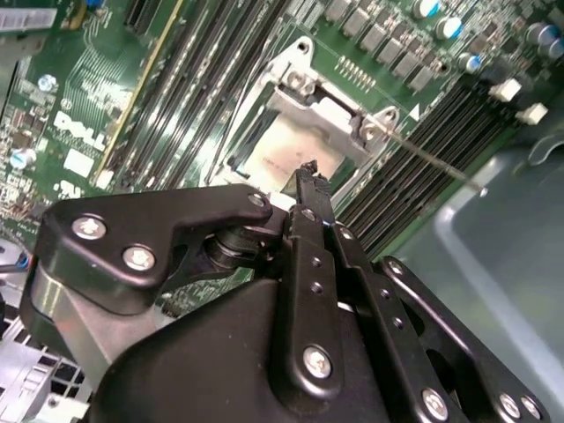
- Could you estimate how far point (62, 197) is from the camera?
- 7.8 inches
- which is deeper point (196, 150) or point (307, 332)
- point (196, 150)
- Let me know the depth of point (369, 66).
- 6.6 inches
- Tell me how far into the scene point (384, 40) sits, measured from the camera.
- 6.3 inches
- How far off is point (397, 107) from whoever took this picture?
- 7.0 inches
